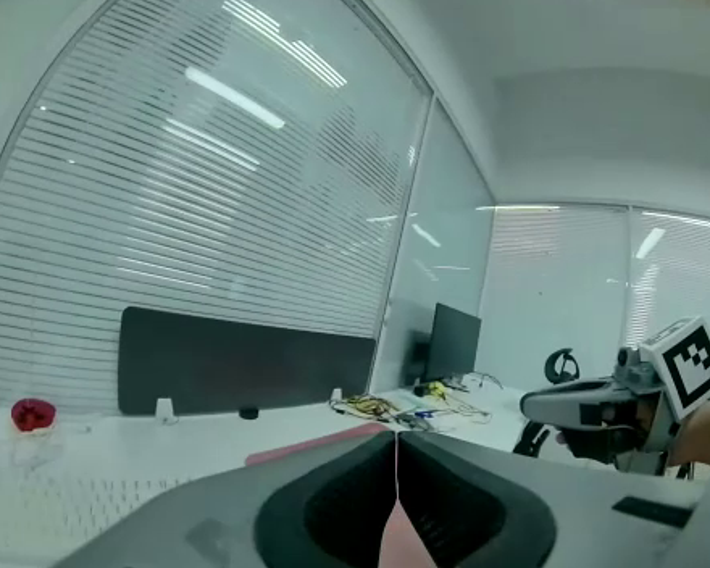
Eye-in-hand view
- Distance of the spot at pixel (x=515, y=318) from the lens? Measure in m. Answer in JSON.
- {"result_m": 1.67}
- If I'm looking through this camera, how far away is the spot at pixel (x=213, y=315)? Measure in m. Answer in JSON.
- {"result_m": 0.57}
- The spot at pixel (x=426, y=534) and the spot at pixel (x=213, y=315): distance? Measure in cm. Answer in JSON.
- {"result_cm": 63}
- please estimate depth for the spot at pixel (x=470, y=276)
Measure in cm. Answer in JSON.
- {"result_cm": 167}
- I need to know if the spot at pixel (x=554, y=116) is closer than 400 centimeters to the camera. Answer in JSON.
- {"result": true}
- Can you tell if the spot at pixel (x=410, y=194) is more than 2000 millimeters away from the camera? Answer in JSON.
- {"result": false}
